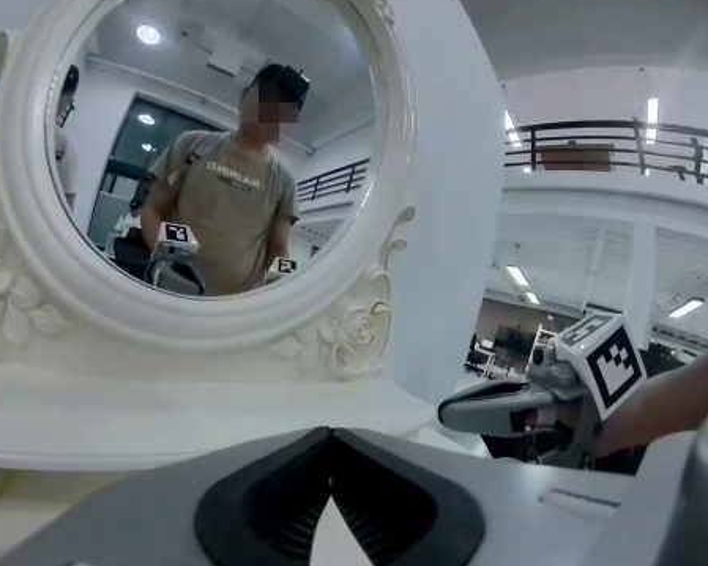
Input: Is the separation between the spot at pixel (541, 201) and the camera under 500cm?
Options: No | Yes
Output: Yes
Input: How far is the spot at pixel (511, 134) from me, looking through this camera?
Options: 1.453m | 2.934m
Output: 2.934m
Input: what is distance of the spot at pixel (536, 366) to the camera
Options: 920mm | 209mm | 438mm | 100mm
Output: 209mm
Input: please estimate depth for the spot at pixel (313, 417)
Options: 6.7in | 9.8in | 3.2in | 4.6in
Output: 9.8in
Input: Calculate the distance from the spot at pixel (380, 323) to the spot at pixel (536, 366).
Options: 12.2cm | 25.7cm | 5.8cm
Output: 25.7cm
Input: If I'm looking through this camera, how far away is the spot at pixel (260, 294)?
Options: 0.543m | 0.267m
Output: 0.267m
